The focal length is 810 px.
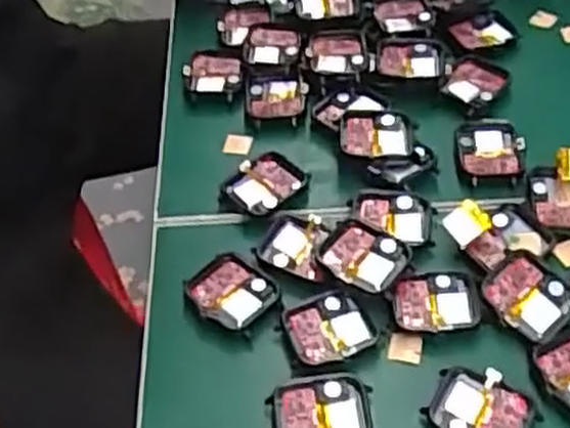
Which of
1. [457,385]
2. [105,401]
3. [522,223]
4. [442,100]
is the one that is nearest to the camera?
[457,385]

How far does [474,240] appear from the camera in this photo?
42.5cm

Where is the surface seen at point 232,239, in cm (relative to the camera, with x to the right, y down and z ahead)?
(-2.8, 1.4, 44.4)

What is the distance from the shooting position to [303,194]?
461 millimetres

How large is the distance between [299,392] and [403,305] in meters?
0.07

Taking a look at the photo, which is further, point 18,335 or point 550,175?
point 18,335

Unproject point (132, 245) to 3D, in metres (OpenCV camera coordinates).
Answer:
(-0.258, 0.053, 1.379)

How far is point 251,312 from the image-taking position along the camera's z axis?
0.41 m

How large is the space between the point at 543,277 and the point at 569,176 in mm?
74

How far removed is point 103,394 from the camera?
61.8 cm

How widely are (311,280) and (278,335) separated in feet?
0.12

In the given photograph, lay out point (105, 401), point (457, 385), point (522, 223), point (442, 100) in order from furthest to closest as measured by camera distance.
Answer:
point (105, 401)
point (442, 100)
point (522, 223)
point (457, 385)

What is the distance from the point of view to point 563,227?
0.44 metres

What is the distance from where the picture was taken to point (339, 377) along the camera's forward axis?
37.9 cm

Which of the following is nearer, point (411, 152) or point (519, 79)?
point (411, 152)

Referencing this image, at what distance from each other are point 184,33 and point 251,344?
0.25 metres

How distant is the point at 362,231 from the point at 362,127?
79mm

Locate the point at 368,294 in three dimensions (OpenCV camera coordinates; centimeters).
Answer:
(4.2, 4.0, 40.3)

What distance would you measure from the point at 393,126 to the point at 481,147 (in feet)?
0.17

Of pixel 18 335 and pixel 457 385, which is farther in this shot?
pixel 18 335

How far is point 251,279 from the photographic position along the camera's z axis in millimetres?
420

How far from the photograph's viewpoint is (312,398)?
0.38m

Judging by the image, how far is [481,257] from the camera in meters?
0.43
